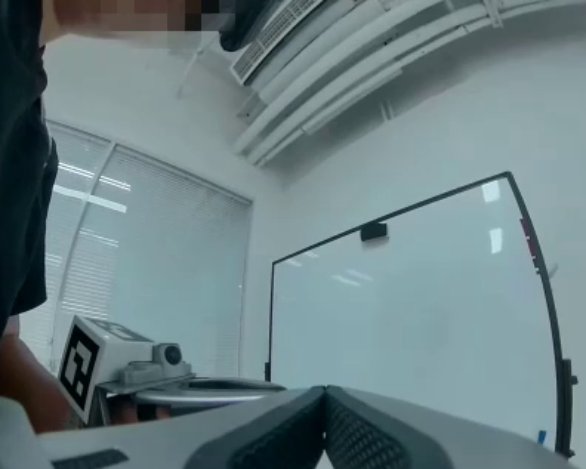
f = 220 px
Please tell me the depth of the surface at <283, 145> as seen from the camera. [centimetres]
Somewhere near 200.1 cm.
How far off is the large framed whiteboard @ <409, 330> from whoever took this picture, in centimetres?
Close to 65.6 cm.
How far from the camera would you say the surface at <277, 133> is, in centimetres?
189.8 cm, roughly.
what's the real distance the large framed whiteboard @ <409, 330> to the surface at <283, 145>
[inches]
About 71.6 in, straight-line.
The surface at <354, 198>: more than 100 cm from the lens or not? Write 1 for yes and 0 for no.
1
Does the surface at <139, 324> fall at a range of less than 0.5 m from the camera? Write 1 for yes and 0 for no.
0
